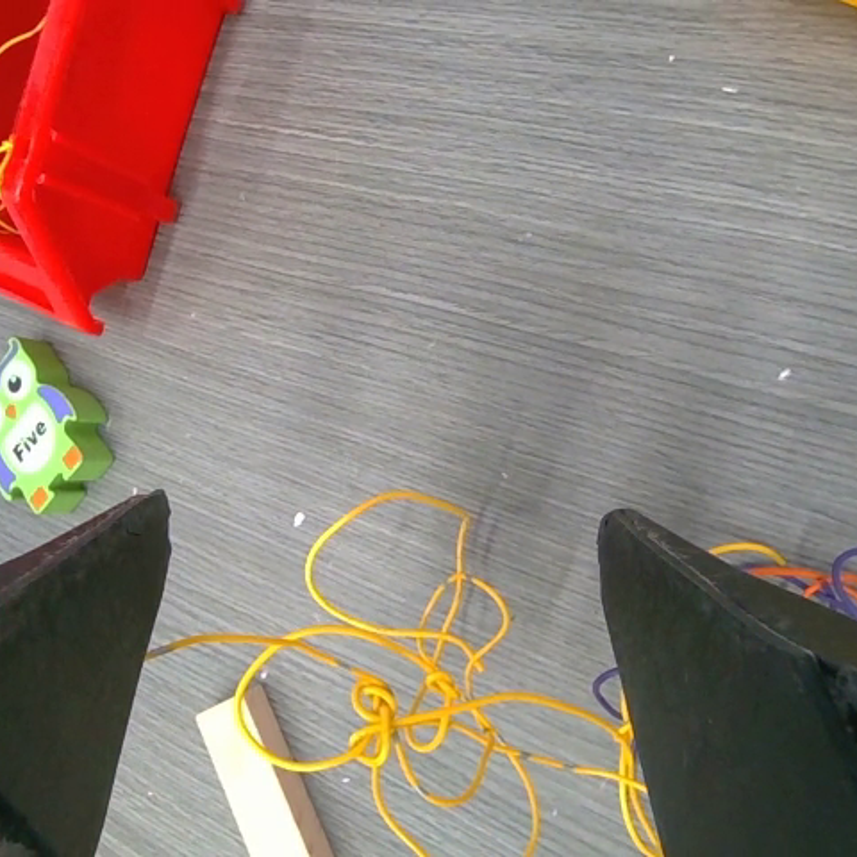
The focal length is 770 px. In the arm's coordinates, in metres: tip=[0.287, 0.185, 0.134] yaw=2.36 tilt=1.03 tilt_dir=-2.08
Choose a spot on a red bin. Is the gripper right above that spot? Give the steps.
Red bin: at (88, 90)
Spot straight below the gripper: (534, 512)
Offset right in the image ~ -0.137 m
Offset up in the image ~ 0.145 m
Image right, in the arm's axes = (cos(yaw), sin(yaw)) = (cos(2.36), sin(2.36)) = (-0.710, 0.704)
Image up, in the arm's axes = (-sin(yaw), cos(yaw)) = (-0.704, -0.710)
Move = offset right * image right + offset up * image up = -0.137 * (-0.710, 0.704) + 0.145 * (-0.704, -0.710) = (-0.005, -0.199) m
Goal = tip + move = (0.287, 0.185) + (-0.005, -0.199) = (0.282, -0.014) m
Distance to move = sqrt((-0.005)**2 + (-0.199)**2) = 0.199 m
Lined up (within 0.02 m)? 0.199 >= 0.02, so no
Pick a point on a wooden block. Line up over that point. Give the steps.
Wooden block: at (272, 811)
Spot straight below the gripper: (534, 512)
Offset right in the image ~ -0.094 m
Offset up in the image ~ -0.109 m
Image right, in the arm's axes = (cos(yaw), sin(yaw)) = (cos(2.36), sin(2.36)) = (-0.710, 0.704)
Image up, in the arm's axes = (-sin(yaw), cos(yaw)) = (-0.704, -0.710)
Move = offset right * image right + offset up * image up = -0.094 * (-0.710, 0.704) + (-0.109) * (-0.704, -0.710) = (0.143, 0.011) m
Goal = tip + move = (0.287, 0.185) + (0.143, 0.011) = (0.430, 0.196) m
Distance to move = sqrt(0.143**2 + 0.011**2) = 0.143 m
Lined up to begin with (within 0.02 m)? 0.143 >= 0.02, so no
